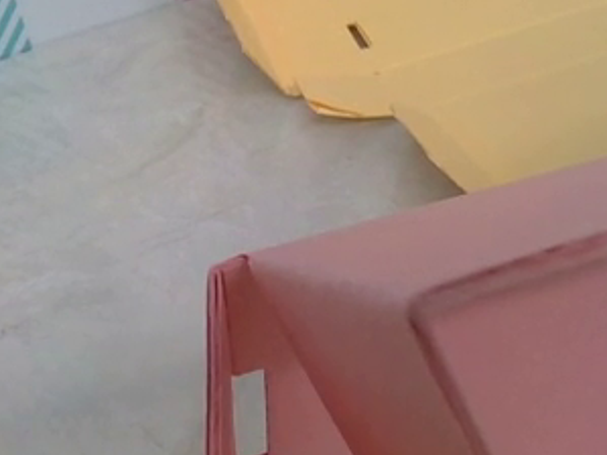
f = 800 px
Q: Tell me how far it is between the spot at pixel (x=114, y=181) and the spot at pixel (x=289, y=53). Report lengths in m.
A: around 0.109 m
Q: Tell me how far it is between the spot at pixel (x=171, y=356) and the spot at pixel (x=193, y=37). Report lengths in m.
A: around 0.227 m
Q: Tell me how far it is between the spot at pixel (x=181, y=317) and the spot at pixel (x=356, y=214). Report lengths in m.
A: around 0.082 m
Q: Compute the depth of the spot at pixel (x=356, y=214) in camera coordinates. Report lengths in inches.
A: around 12.6 in
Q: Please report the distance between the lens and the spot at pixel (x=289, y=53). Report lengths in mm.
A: around 399 mm
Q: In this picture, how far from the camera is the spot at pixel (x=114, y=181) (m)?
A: around 0.352 m
